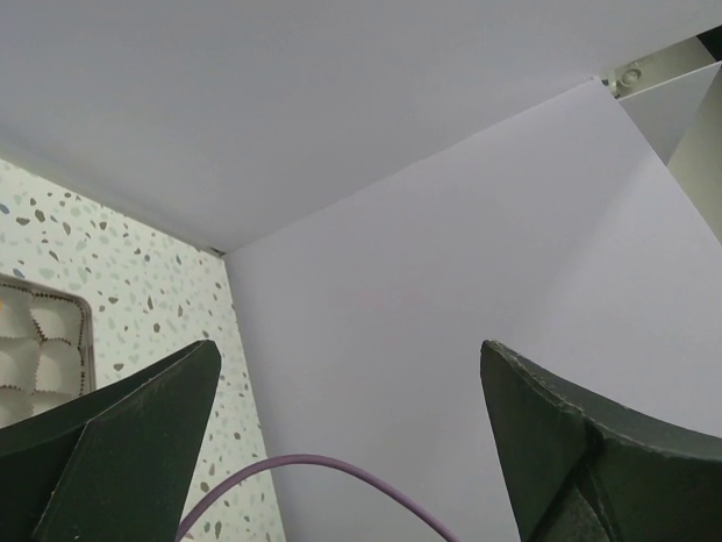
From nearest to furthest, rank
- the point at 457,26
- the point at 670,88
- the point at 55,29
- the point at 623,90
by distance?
the point at 55,29
the point at 457,26
the point at 670,88
the point at 623,90

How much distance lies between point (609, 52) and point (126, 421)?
3.426 feet

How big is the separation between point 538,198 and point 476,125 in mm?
206

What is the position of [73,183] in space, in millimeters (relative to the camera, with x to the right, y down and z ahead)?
(-455, -139, 724)

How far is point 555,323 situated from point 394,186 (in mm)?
448

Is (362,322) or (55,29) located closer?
(55,29)

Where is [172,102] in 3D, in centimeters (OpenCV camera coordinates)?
(-27.2, -24.3, 66.0)

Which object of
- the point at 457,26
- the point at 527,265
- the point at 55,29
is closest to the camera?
the point at 55,29

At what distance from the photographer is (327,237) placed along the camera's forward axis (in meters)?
1.048

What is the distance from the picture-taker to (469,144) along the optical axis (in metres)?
0.981

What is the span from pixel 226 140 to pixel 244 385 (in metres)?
0.492

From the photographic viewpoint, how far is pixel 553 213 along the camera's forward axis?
2.874ft

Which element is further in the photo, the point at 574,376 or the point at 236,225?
the point at 236,225

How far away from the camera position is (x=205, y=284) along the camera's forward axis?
3.160 ft

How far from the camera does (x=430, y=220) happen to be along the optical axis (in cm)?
96.9

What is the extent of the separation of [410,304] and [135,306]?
1.673 ft

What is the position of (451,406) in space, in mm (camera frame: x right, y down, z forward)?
(173, 258, 854)

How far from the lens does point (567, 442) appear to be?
0.274 ft

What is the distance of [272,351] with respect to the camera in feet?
3.331

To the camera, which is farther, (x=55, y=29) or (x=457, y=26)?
(x=457, y=26)

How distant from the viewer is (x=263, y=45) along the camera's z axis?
61.9cm

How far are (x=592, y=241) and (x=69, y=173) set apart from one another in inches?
35.53

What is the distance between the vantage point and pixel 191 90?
650 mm
